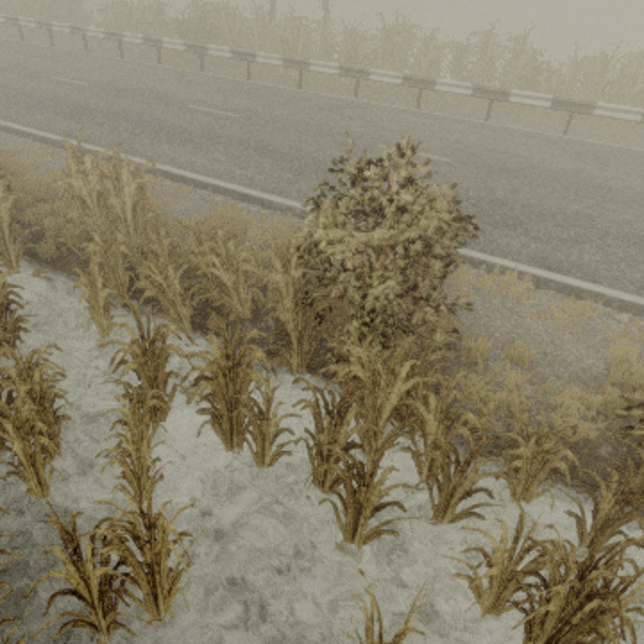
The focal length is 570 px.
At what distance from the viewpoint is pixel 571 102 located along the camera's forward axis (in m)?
15.3

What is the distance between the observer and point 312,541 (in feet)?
19.1

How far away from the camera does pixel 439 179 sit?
12619mm

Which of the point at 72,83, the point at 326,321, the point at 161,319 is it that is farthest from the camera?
the point at 72,83

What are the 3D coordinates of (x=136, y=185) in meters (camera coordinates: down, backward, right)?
(-2.23, -9.53, -3.10)

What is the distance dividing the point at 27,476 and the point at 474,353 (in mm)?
5745

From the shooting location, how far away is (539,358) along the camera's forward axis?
8.14 metres

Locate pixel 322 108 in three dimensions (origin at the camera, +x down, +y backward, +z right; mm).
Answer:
(-5823, -16800, -78)

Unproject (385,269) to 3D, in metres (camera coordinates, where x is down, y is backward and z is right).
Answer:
(-0.59, -7.04, 0.72)

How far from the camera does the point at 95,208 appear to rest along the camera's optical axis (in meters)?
9.64

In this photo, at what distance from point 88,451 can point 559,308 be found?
7.07 metres

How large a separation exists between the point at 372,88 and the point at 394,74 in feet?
7.56

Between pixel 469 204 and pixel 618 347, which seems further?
pixel 469 204

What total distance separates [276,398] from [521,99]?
11887 millimetres

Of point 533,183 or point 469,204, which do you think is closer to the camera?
point 469,204

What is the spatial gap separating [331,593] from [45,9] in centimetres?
2845

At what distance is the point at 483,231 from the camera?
426 inches

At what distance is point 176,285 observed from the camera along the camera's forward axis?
763 centimetres

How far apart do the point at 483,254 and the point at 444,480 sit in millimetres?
5443

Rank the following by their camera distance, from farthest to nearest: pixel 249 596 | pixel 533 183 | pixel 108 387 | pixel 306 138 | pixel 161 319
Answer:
pixel 306 138, pixel 533 183, pixel 161 319, pixel 108 387, pixel 249 596

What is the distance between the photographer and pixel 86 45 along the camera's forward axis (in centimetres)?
2295

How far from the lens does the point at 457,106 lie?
18.1 meters

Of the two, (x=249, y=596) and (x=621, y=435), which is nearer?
(x=249, y=596)
